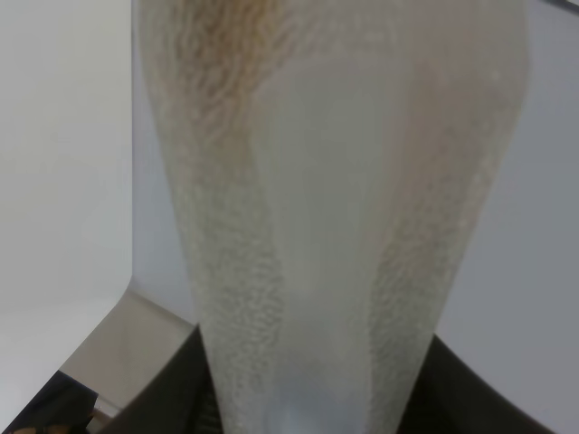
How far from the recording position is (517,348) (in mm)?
340

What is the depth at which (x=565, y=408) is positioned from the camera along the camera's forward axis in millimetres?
345

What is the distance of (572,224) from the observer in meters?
0.29

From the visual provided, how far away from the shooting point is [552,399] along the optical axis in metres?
0.35

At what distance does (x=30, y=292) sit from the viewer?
0.30 m

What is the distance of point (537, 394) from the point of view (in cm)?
34.9

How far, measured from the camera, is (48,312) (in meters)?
0.33

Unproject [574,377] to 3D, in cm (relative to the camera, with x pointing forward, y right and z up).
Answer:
(33.1, 17.3, -9.5)

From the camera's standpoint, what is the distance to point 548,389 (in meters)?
0.34

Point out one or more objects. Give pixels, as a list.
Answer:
- translucent bottle (317,208)
